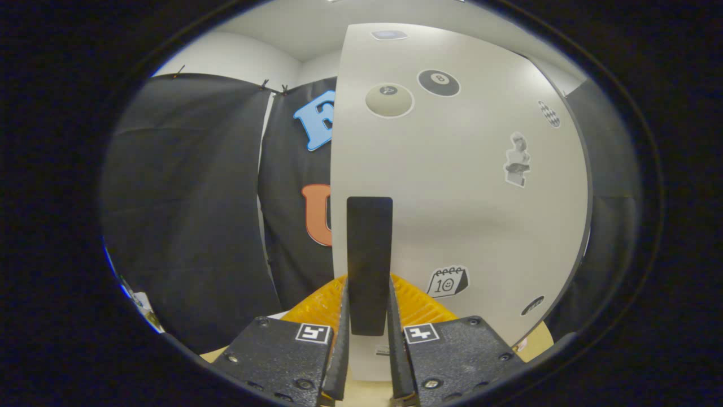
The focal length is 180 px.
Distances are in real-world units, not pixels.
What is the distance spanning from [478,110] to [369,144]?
0.133m

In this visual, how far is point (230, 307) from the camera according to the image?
64.3 cm

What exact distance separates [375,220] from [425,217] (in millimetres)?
51

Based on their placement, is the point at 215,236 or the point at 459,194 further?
the point at 215,236

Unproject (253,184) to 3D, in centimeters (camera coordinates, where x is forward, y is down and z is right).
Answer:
(80.7, -15.3, -58.0)

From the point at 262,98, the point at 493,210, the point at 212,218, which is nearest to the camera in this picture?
the point at 493,210

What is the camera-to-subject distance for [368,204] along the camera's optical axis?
144mm

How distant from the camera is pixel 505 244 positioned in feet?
0.509

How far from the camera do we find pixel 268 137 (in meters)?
0.842

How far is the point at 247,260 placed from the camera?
766 mm

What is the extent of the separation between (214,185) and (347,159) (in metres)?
0.833

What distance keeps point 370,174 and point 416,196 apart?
48 millimetres

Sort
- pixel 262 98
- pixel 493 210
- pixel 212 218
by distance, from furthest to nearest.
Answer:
pixel 262 98 > pixel 212 218 > pixel 493 210

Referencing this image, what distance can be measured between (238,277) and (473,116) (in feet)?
3.545

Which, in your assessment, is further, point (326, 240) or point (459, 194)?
point (326, 240)

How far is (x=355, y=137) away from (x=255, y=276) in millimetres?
982

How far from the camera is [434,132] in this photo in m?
0.158

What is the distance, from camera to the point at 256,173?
81.8 cm

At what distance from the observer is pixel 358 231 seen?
0.145m

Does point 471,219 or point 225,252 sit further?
point 225,252

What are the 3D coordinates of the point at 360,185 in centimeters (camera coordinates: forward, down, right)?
(16.8, -2.7, -0.6)

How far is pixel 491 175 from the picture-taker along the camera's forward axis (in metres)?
0.153

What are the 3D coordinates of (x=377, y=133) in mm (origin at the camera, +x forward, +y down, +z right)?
(164, -85, 9)
